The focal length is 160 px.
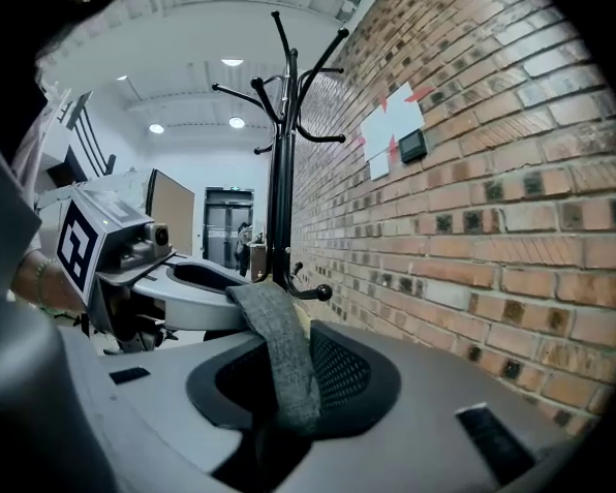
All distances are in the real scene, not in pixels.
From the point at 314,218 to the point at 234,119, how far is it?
4.390 metres

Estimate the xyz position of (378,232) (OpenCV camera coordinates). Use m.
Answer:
(0.267, -0.054, 0.562)

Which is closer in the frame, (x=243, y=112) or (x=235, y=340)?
(x=235, y=340)

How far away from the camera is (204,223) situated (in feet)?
12.236

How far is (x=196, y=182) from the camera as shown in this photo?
355.3cm

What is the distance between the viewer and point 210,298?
0.101 m

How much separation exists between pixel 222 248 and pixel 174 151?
323.7 centimetres

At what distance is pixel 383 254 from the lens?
0.536 meters

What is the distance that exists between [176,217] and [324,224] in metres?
1.619

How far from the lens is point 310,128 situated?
1198 millimetres

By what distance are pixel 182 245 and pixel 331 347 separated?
2095 millimetres

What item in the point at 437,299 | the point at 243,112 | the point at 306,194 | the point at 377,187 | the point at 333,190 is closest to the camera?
the point at 437,299

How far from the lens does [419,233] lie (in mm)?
404

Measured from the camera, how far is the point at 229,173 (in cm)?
389.0

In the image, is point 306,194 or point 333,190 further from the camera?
point 306,194

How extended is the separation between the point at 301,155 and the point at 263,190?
3.181 metres

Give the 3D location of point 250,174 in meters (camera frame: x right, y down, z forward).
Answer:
(-1.646, -2.100, 4.115)

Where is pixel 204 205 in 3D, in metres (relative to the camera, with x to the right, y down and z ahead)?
(-2.813, -1.130, 3.684)

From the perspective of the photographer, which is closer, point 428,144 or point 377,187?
point 428,144

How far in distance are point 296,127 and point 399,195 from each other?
0.382 meters

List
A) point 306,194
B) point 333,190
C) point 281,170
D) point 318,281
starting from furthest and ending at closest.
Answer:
point 306,194
point 318,281
point 333,190
point 281,170

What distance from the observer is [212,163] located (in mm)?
3667

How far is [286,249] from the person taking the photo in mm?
289
